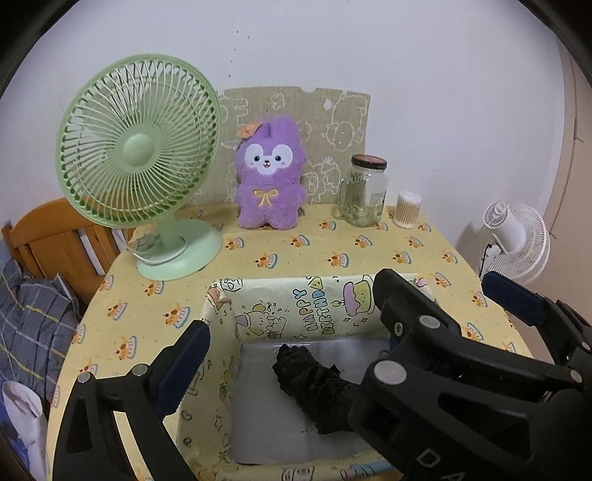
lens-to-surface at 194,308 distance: 11 inches
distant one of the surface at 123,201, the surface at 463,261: The surface at 463,261
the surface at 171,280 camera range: 13 inches
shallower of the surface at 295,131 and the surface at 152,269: The surface at 152,269
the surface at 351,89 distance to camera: 15 inches
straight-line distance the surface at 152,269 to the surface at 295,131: 14 inches
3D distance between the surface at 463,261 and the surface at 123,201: 22 inches
